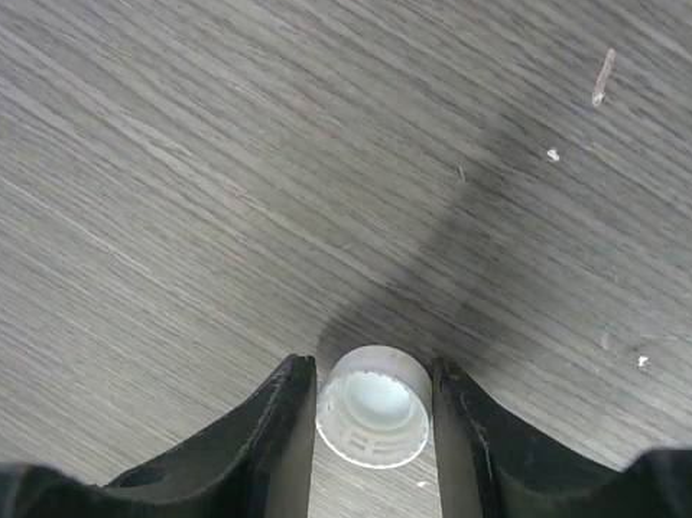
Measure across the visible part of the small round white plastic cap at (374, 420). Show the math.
Physical size ≈ 3.2 cm
Opposite edges: (374, 347), (374, 468)
Size in pixels = 468 − 347 = 121 px
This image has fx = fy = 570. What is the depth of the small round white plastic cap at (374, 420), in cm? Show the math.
Distance = focal length × physical size / size in pixels = 570 × 3.2 / 121 = 15.1 cm
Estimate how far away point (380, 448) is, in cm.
15.1
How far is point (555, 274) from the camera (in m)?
0.135
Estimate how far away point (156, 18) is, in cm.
12.9
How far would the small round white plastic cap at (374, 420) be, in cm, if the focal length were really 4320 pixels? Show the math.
Distance = focal length × physical size / size in pixels = 4320 × 3.2 / 121 = 114.2 cm
